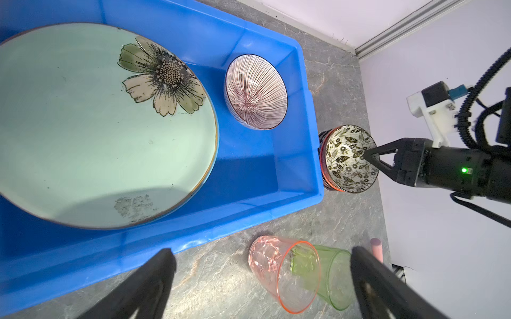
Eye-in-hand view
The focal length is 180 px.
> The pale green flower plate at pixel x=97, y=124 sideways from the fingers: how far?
Left by 6.6 inches.
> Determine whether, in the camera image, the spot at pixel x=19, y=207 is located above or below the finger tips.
Above.
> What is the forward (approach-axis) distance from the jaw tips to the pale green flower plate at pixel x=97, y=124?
4.8 inches.
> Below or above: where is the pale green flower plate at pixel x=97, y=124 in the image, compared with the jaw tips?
Above.
